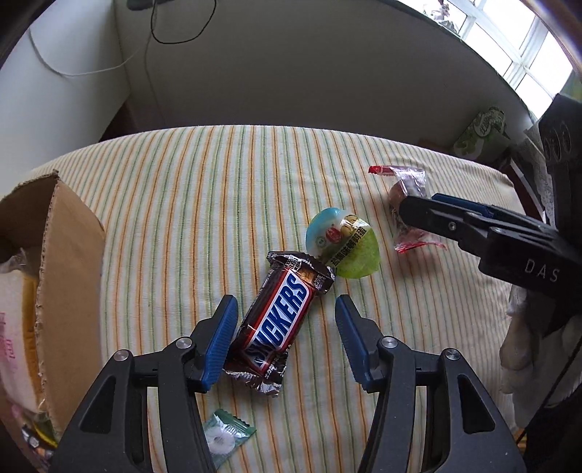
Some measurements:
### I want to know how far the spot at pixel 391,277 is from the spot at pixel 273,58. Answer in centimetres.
52.9 cm

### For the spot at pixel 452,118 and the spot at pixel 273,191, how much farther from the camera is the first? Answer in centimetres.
38.2 cm

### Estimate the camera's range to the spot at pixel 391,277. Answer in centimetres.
14.6 cm

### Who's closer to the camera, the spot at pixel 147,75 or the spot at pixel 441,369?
the spot at pixel 441,369

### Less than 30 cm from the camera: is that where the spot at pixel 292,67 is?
no

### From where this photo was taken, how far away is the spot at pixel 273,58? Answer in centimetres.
39.6 cm

